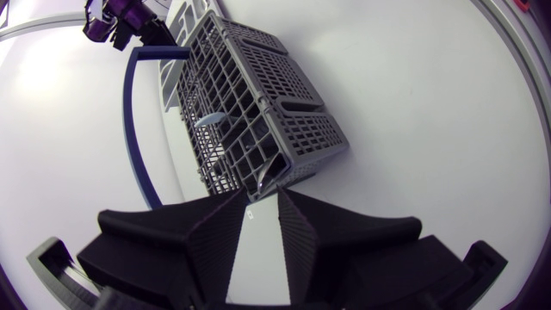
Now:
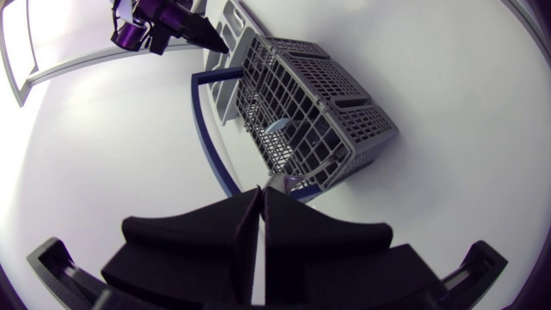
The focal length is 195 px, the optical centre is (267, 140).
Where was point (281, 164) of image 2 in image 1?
[211, 162]
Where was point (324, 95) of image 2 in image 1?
[269, 92]
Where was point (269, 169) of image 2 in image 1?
[199, 165]
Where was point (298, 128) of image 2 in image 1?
[233, 126]
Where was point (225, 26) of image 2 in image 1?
[189, 7]
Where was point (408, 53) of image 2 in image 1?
[377, 64]
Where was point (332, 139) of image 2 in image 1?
[270, 144]
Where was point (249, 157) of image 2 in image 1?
[187, 148]
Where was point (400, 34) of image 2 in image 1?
[372, 43]
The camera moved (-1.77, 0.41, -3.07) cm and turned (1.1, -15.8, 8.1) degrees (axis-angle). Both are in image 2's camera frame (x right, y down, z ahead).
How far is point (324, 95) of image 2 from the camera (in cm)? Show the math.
Same point in image 1: (269, 92)
Lens distortion: small
Without the rotation = (269, 92) rotated by (-1.1, 15.8, -8.1) degrees = (317, 91)
Shift in x = 317 - 324 = -7 px, too small to triangulate
Depth by eye: about 21.0 cm
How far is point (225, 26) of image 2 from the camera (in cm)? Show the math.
Same point in image 1: (189, 7)
Lens distortion: too large to triangulate
Depth by eye: about 53.7 cm
